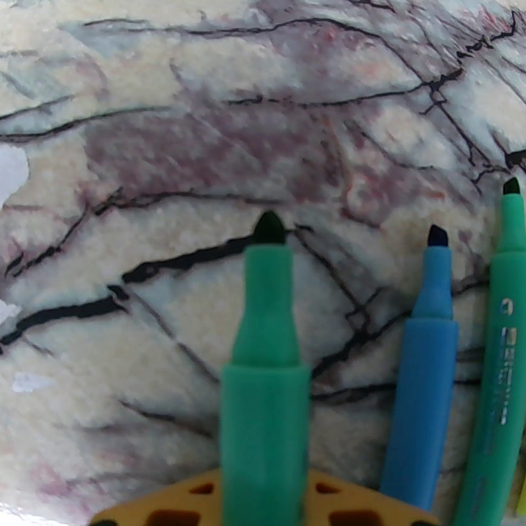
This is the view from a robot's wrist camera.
<question>Reading the image from its left edge, does the green pen located at 266,380 come later than the blue pen located at 429,333? Format: JSON</question>
<answer>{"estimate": "no"}</answer>
<question>If the image centre were the origin and the x-axis pointed left, would the blue pen located at 429,333's x value be positive or negative? Format: JSON</question>
<answer>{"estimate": "negative"}</answer>
<question>If the only one of the blue pen located at 429,333 and the green pen located at 266,380 left unmoved is the one nearest the lens, is the blue pen located at 429,333 left unmoved? Format: JSON</question>
<answer>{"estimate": "no"}</answer>
